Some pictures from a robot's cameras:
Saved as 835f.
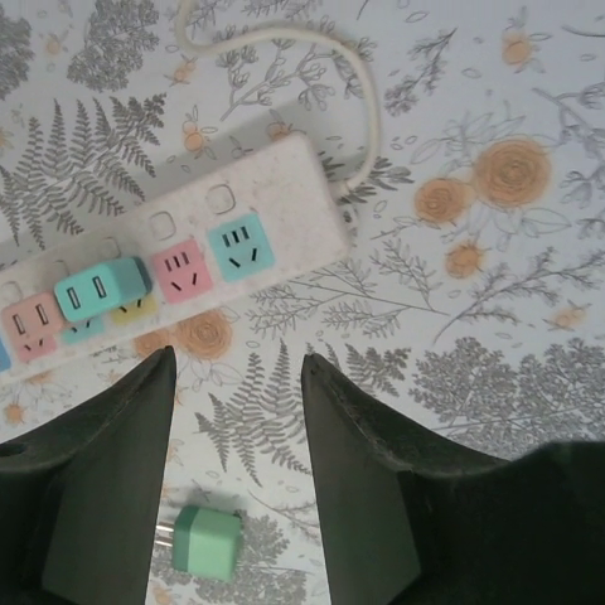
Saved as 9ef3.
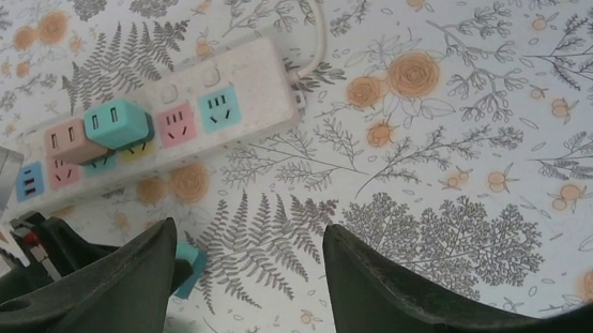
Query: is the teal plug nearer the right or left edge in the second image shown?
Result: Left.
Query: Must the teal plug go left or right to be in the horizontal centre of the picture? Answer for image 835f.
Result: Right.
